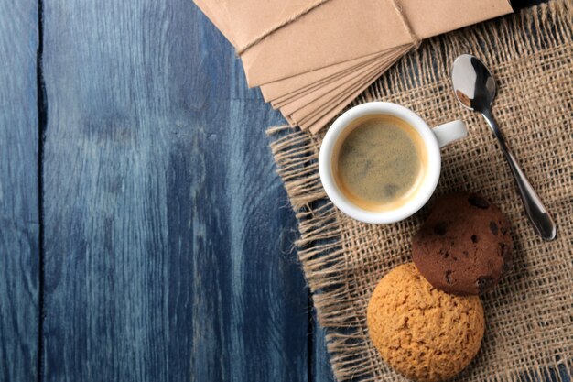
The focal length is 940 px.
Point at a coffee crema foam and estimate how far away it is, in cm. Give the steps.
Location: (380, 162)
Edge pixels: (362, 208), (396, 117)
Span in pixels = √((396 − 362)² + (208 − 117)²) = 97 px
True span ≈ 5.6 cm
Distance from the camera = focal length × true span ÷ span in pixels = 940 × 5.6 ÷ 97 = 54.3 cm
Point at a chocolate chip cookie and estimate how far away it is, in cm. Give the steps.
Location: (463, 245)
Edge pixels: (447, 291), (481, 196)
Span in pixels = √((481 − 447)² + (291 − 196)²) = 101 px
True span ≈ 5.9 cm
Distance from the camera = focal length × true span ÷ span in pixels = 940 × 5.9 ÷ 101 = 54.9 cm
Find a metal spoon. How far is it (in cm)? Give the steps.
Location: (481, 102)
Edge pixels: (460, 56), (550, 239)
Span in pixels = √((550 − 460)² + (239 − 56)²) = 204 px
True span ≈ 12.4 cm
Distance from the camera = focal length × true span ÷ span in pixels = 940 × 12.4 ÷ 204 = 57.1 cm
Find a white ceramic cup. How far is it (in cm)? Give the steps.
Location: (432, 166)
Edge pixels: (322, 184), (467, 129)
Span in pixels = √((467 − 322)² + (184 − 129)²) = 155 px
True span ≈ 8.8 cm
Distance from the camera = focal length × true span ÷ span in pixels = 940 × 8.8 ÷ 155 = 53.4 cm
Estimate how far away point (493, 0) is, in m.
0.561
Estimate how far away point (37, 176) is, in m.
0.602
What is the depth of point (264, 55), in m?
0.572
